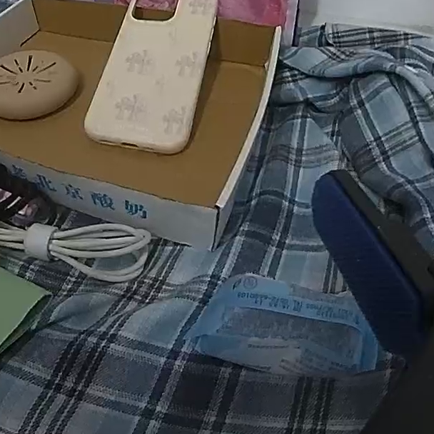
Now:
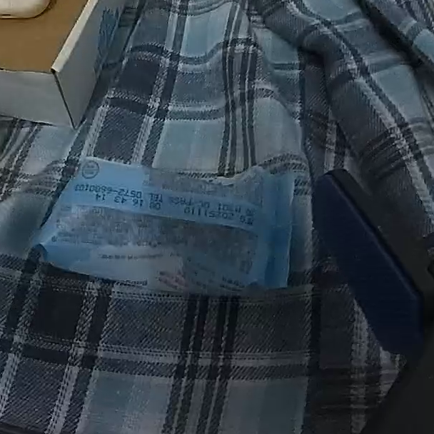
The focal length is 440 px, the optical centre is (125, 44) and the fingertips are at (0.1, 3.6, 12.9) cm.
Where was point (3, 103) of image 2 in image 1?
[157, 225]
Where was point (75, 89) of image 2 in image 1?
[222, 222]
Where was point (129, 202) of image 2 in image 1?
[279, 306]
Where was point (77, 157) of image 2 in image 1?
[219, 273]
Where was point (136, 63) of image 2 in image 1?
[264, 204]
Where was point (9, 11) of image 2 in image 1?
[153, 146]
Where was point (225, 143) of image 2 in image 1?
[328, 271]
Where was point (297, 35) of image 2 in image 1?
[387, 190]
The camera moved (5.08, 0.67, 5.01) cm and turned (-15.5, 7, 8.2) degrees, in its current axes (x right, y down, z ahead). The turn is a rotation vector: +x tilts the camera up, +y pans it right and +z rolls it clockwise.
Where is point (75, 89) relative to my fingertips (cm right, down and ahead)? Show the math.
Match in image 1: (222, 222)
Lens distortion: too large to triangulate
Depth by eye ≈ 17.7 cm
Right of the camera = (x − centre x) × depth / focal length = (75 − 125) × 17.7 / 440 = -2.0 cm
Down from the camera = (y − centre y) × depth / focal length = (89 − 44) × 17.7 / 440 = 1.8 cm
Offset = (right, down, depth) − fingertips = (-2.0, 1.8, 17.7) − (0.1, 3.6, 12.9) = (-2.1, -1.8, 4.8) cm
Between the fingers? no
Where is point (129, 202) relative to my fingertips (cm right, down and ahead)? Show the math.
Match in image 1: (279, 306)
Lens distortion: too large to triangulate
Depth by eye ≈ 12.0 cm
Right of the camera ≈ 0.1 cm
Down from the camera ≈ 4.5 cm
Offset = (right, down, depth) − fingertips = (0.1, 4.5, 12.0) − (0.1, 3.6, 12.9) = (0.0, 0.9, -0.9) cm
Between the fingers? yes
